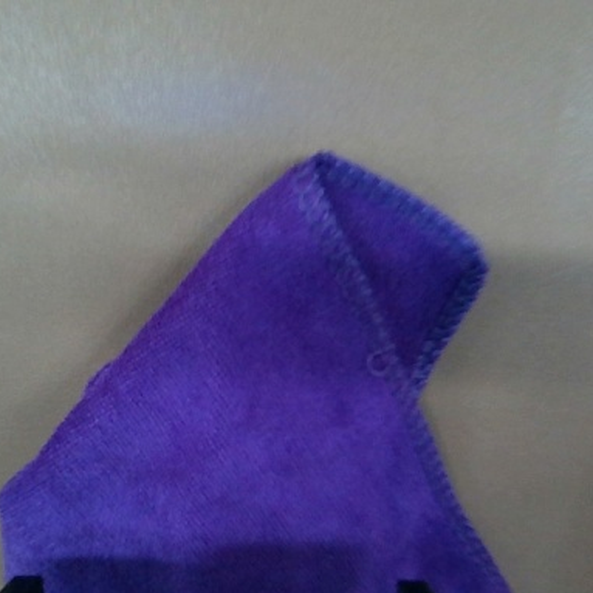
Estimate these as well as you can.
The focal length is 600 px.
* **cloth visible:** yes
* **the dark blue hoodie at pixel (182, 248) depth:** dark blue hoodie not visible
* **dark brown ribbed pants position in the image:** can't see any dark brown ribbed pants
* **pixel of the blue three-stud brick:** not in the image
